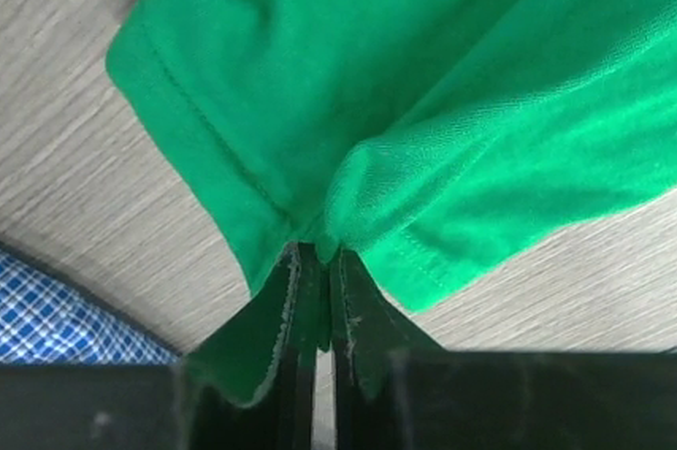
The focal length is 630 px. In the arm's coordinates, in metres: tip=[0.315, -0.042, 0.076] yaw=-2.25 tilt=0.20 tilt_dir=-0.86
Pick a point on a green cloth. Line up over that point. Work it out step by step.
Green cloth: at (458, 26)
Going straight down, the gripper lands at: (317, 141)
Error right in the image ~ 0.040 m
Error up in the image ~ 0.033 m
Image right, in the arm's axes = (cos(yaw), sin(yaw)) = (cos(-2.25), sin(-2.25)) = (-0.628, -0.778)
Image up, in the arm's axes = (-sin(yaw), cos(yaw)) = (0.778, -0.628)
Move = error right * image right + error up * image up = 0.040 * (-0.628, -0.778) + 0.033 * (0.778, -0.628) = (0.001, -0.052) m
Target = tip + move = (0.315, -0.042) + (0.001, -0.052) = (0.316, -0.094) m
Distance to move = sqrt(0.001**2 + (-0.052)**2) = 0.052 m
Lined up before the move (within 0.02 m)? 0.052 >= 0.02, so no
